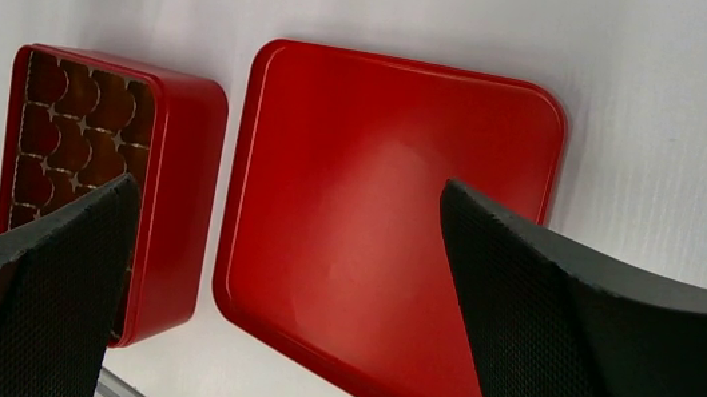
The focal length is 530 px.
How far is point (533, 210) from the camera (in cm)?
24.3
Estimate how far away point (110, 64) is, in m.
0.347
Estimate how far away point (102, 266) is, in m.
0.121
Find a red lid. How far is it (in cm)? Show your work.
Pixel: (389, 209)
Edge pixels: (338, 387), (419, 62)
Size in the image = √((419 - 338)² + (387 - 62)²) = 335 px
Physical size ≈ 18.9 cm
Distance from the camera = focal length × physical size / size in the image = 530 × 18.9 / 335 = 29.9 cm
